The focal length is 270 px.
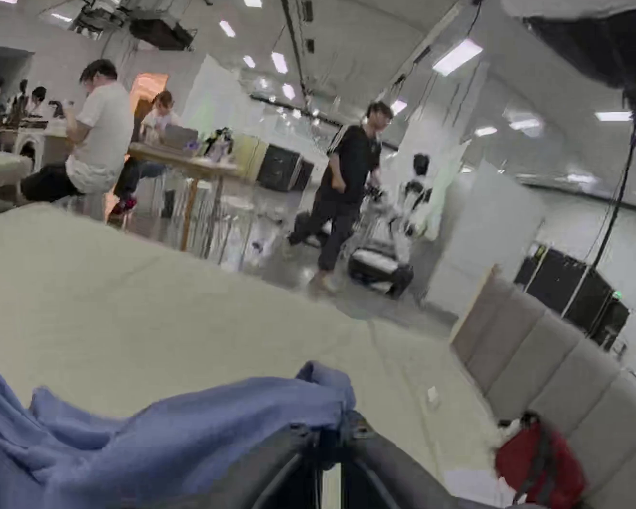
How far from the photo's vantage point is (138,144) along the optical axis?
1.625m

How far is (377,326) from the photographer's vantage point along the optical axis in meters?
0.945

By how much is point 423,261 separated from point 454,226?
0.681 metres

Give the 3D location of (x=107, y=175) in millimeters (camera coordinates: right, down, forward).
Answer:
(-1245, -514, 1292)

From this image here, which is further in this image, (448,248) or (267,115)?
(267,115)

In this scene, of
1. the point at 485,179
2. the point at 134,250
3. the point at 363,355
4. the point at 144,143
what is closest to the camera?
the point at 363,355

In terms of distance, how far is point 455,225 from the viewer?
2.771m

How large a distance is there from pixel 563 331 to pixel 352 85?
8.445 m

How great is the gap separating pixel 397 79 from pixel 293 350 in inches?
305.76

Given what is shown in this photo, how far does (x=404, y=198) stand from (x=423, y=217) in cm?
66.8

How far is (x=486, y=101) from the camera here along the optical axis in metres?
5.329

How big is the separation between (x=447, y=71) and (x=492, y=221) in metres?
2.763

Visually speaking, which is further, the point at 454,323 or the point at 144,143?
the point at 454,323

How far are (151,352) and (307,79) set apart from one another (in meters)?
8.592

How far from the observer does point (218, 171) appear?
5.805ft

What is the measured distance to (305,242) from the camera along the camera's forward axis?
3715 mm

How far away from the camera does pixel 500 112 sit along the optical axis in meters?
5.433

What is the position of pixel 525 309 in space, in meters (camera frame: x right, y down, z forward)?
(0.646, 0.152, 0.679)

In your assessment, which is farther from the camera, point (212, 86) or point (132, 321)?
point (212, 86)

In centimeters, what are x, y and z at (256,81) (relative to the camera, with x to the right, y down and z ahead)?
(-185.6, -515.3, 707.4)

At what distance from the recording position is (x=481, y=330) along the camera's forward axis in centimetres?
83.9

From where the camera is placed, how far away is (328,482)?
327mm

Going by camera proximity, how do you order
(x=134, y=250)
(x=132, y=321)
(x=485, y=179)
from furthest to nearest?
(x=485, y=179), (x=134, y=250), (x=132, y=321)
